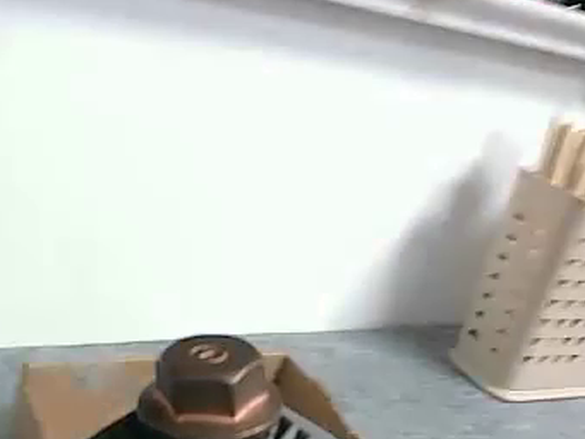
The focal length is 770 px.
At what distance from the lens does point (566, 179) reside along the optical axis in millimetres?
598

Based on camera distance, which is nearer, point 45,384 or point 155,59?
point 45,384

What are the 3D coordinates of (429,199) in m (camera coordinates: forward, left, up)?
(0.642, -0.111, 0.015)

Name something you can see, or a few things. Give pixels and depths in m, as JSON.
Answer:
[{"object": "slotted beige holder", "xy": [578, 285], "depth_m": 0.580}, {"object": "copper bolt", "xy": [208, 396], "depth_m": 0.111}]

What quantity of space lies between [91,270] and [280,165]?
151 millimetres

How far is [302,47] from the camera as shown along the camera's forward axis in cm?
52.4

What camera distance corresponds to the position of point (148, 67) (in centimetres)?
47.2

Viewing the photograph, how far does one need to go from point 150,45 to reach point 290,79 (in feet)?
0.34

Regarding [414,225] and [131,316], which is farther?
[414,225]

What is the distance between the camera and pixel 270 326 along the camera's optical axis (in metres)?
0.60

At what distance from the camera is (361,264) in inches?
24.79

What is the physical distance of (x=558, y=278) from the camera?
1.857 ft

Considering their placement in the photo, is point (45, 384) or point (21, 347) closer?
point (45, 384)

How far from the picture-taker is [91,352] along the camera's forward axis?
1.678ft

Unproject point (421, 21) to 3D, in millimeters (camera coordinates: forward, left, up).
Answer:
(548, -86, 133)

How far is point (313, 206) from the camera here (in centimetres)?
58.0

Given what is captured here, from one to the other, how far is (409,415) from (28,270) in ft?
0.92

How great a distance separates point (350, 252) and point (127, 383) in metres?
0.26
